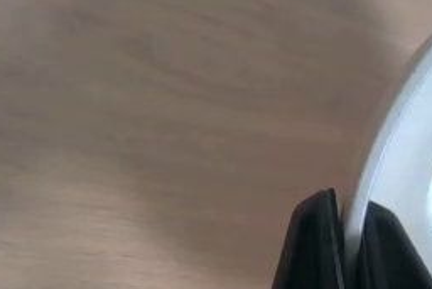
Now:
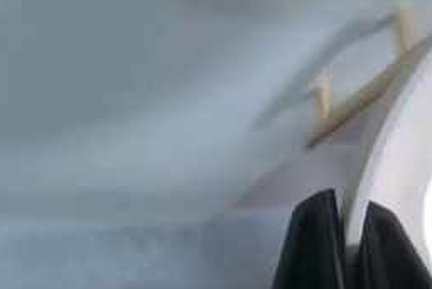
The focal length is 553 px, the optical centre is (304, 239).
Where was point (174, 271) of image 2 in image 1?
out of view
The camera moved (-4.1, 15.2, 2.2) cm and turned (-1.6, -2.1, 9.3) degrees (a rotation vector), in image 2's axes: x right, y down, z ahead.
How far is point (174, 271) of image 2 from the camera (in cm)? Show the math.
In image 1: out of view, so can't triangulate
Estimated depth ≈ 89.8 cm
